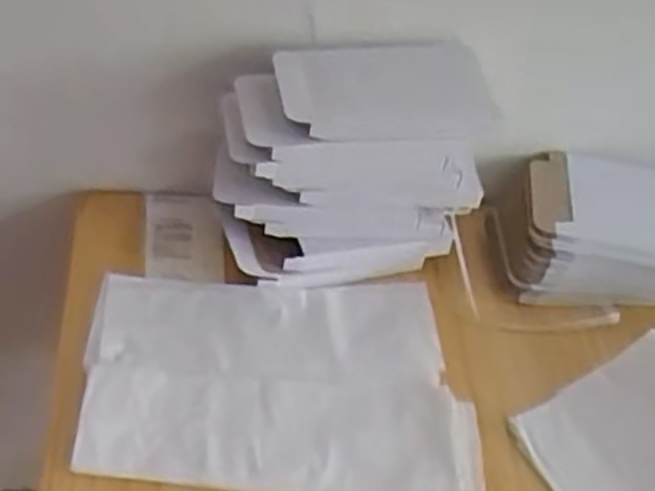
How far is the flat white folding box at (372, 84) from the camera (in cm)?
64.2
